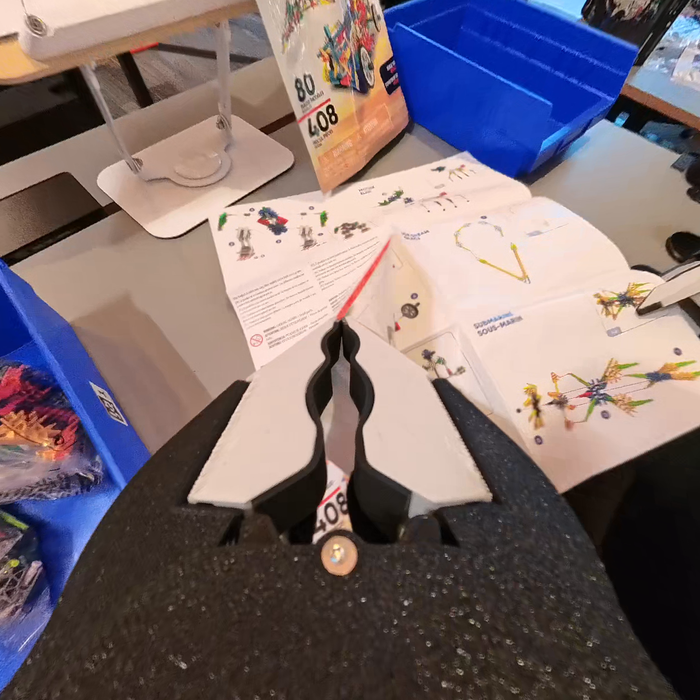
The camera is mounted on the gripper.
(1) dist the surface at (19, 172) to the surface at (91, 266) in m? Number only.
Solution: 0.211
(2) Need depth of the surface at (498, 237) from the camera. (in m) Number only.
Solution: 0.354
(3) Guess how far the surface at (392, 461) is from the lens. (in m) Number only.
Solution: 0.071
(4) What is the range offset of the surface at (581, 160) behind the surface at (91, 266) in m? Number only.
Solution: 0.131
(5) what depth is the surface at (104, 474) at
(in m) Number only.
Solution: 0.249
(6) what's the real distance the surface at (392, 461) to the surface at (104, 474)
(in m) Number only.
Solution: 0.283
(7) distance from camera to the surface at (19, 172) in m? Number only.
Solution: 0.414
(8) Please report the distance between the lens and the surface at (225, 151). (in m) Number only.
Solution: 0.448
